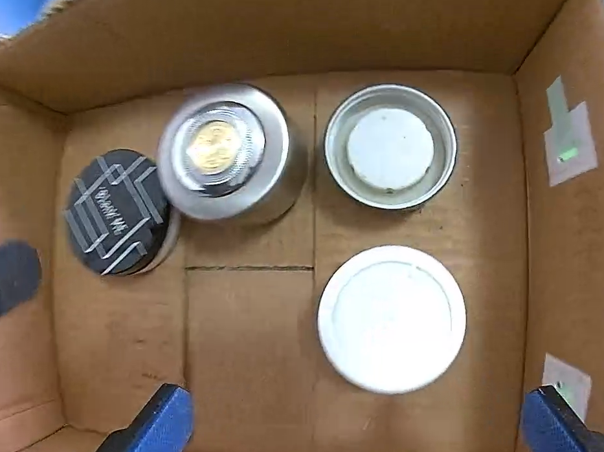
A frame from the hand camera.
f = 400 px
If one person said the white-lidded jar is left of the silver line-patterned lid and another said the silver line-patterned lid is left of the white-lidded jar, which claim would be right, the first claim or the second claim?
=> the second claim
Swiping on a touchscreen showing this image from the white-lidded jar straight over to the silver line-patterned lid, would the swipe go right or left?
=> left
